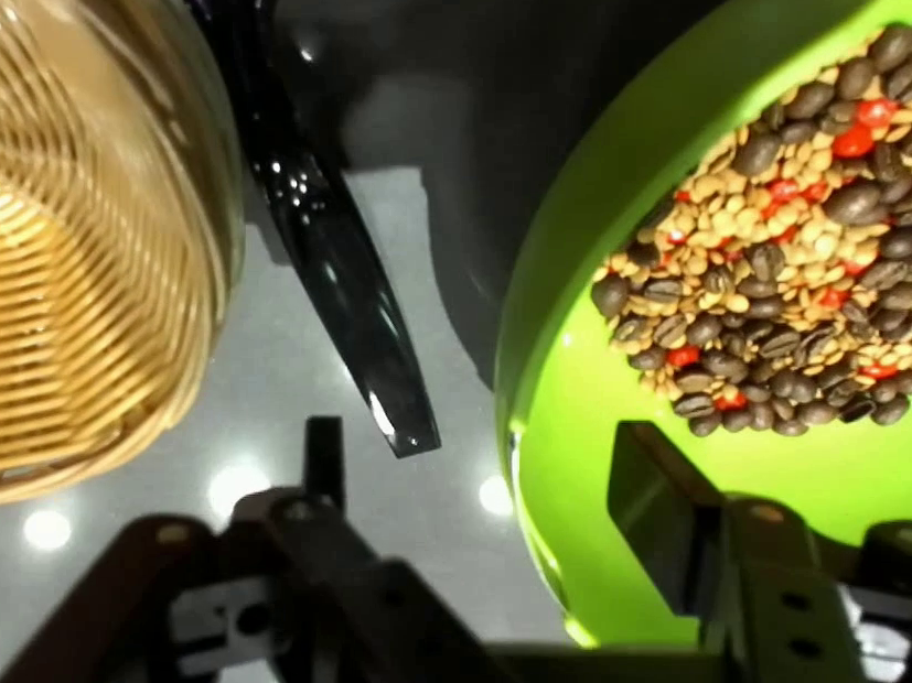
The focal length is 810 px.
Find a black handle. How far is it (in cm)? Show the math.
Pixel: (349, 294)
Opposite edges: (277, 230), (353, 200)
Apparent span = sqrt((353 - 277)^2 + (230 - 200)^2) = 82 px
True span: about 2.2 cm
Distance = focal length * true span / apparent span = 810 * 2.2 / 82 = 21.7 cm
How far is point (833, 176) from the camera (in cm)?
19.7
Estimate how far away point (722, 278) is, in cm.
21.5
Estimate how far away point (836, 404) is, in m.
0.235
